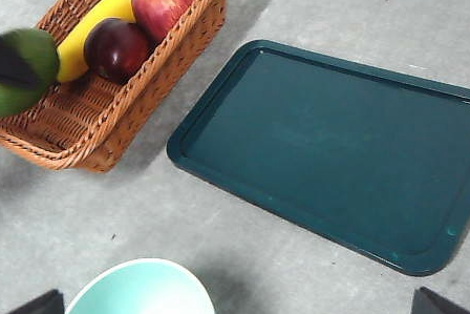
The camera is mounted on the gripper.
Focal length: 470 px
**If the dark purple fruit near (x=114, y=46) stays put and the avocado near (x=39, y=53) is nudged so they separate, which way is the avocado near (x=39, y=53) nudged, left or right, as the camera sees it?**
left

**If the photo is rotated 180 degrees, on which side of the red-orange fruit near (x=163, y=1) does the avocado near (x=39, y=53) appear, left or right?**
right

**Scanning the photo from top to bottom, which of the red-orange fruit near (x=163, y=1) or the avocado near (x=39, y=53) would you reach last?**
the avocado

